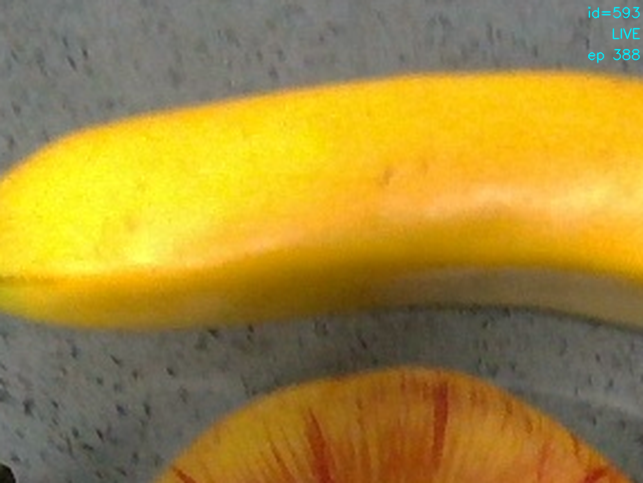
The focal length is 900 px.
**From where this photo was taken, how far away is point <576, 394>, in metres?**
approx. 0.154 m

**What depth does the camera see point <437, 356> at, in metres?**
approx. 0.159 m

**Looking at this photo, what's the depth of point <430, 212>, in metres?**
approx. 0.133 m

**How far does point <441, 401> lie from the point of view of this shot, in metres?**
approx. 0.090 m

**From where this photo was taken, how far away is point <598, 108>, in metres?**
approx. 0.134 m

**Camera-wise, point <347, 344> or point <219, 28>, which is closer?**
point <347, 344>

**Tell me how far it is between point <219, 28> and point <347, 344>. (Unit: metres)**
approx. 0.077 m

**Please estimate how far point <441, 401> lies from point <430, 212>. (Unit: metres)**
approx. 0.048 m

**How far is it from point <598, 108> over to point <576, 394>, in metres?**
approx. 0.050 m

